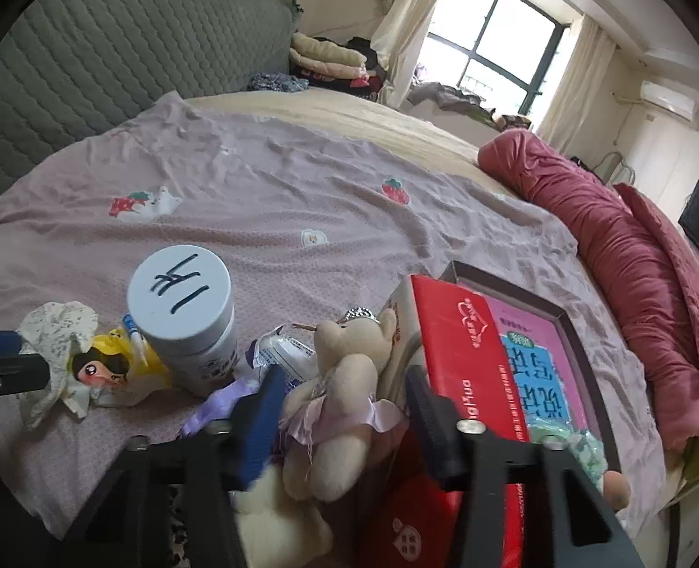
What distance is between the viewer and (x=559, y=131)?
84.85 inches

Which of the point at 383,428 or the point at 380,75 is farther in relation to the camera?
the point at 380,75

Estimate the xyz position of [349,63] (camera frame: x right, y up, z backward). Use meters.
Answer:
(0.000, 1.412, -1.450)

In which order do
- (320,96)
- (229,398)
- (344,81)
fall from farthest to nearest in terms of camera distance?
1. (344,81)
2. (320,96)
3. (229,398)

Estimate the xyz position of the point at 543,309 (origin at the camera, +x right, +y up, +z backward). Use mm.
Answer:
(284, -34, -352)

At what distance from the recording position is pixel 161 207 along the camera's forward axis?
28.0cm

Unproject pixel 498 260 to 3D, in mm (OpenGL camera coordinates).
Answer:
(252, 41, -442)

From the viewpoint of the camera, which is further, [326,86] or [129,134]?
[326,86]

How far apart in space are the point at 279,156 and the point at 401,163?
0.899 feet

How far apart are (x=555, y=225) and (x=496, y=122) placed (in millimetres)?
2517

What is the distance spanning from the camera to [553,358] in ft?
0.987

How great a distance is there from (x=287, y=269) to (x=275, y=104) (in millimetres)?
806

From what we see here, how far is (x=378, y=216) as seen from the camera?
0.408 metres

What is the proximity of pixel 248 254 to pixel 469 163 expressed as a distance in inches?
42.45

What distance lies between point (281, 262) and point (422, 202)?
1.057ft

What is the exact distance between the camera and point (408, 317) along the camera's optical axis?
0.517ft

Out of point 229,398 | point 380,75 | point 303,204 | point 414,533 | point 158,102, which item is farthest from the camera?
point 380,75

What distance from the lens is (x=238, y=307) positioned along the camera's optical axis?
8.94 inches

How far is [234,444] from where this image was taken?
6.7cm

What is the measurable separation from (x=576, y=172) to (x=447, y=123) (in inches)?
80.41

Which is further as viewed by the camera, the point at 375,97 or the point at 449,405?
the point at 375,97

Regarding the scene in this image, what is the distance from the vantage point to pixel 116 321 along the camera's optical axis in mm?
171

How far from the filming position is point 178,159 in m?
0.372
